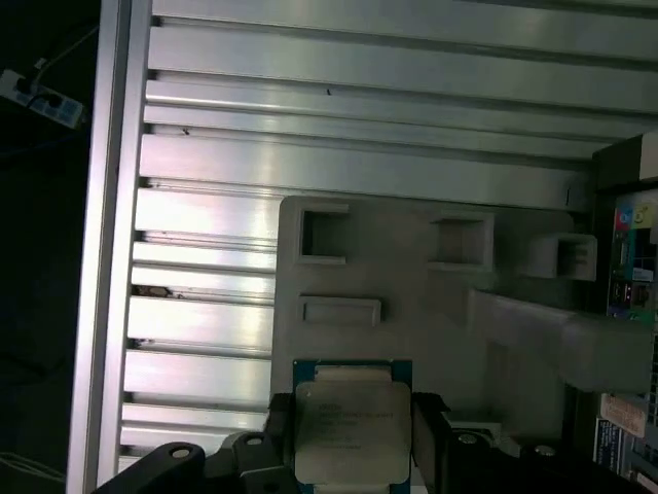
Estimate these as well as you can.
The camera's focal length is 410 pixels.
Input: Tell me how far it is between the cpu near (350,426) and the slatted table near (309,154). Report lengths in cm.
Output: 20.3 centimeters.
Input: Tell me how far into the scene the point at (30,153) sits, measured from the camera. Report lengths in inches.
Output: 42.3 inches.
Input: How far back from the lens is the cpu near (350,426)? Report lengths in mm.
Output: 148 millimeters.
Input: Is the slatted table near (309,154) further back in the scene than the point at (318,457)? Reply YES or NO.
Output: YES.
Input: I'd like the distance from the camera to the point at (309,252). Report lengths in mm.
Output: 283 millimeters.
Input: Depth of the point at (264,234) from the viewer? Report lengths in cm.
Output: 29.8 centimeters.
